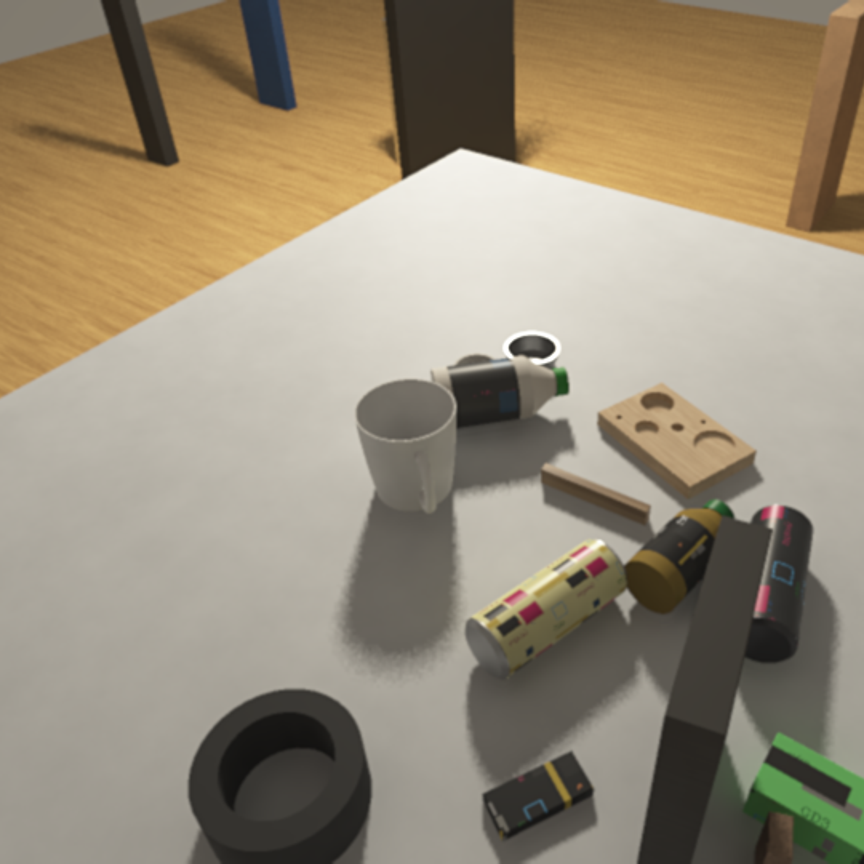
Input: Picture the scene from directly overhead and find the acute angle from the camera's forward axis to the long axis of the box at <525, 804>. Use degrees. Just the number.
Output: 71
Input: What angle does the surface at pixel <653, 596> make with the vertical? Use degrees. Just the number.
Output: 0
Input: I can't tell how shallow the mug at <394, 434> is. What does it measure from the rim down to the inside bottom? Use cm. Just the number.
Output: 9
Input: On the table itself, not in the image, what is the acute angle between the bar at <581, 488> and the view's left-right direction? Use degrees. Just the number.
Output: 36
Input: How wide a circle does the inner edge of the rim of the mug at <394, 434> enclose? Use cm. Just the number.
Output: 9
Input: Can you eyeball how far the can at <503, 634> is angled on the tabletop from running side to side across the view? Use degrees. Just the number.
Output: 36
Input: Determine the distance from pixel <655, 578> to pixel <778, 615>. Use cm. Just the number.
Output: 10
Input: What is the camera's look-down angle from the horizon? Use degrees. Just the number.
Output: 40
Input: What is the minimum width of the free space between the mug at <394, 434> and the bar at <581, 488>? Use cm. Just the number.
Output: 8
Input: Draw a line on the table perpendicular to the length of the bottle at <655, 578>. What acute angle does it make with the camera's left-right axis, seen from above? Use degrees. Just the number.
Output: 50
